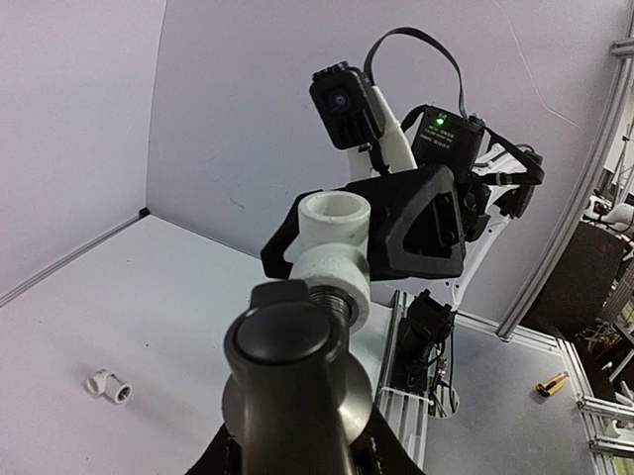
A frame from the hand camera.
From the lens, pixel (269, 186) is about 79.0 cm away.
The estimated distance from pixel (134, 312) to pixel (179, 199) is 39.6 cm.
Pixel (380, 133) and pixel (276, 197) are 59.8 cm apart.
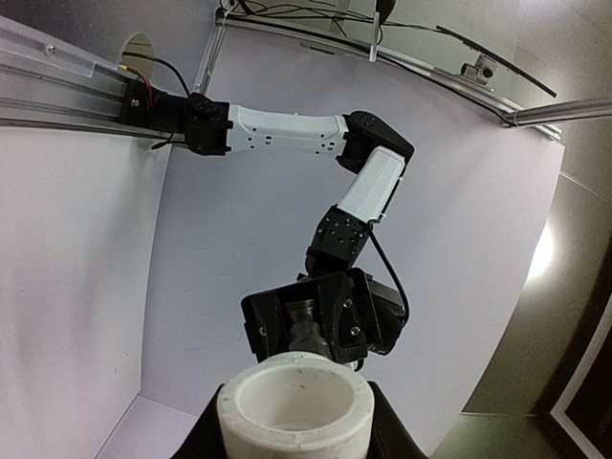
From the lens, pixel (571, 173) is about 104.1 cm away.
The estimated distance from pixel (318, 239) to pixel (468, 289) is 57.6 cm.
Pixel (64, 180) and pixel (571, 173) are 161.1 cm apart.
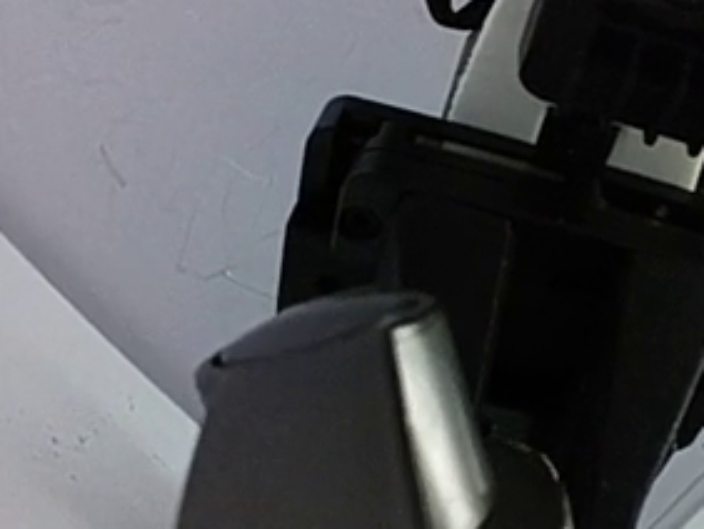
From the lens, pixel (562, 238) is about 14.7 cm away.
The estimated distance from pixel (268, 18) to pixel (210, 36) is 5.3 cm.
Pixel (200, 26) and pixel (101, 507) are 39.8 cm apart.
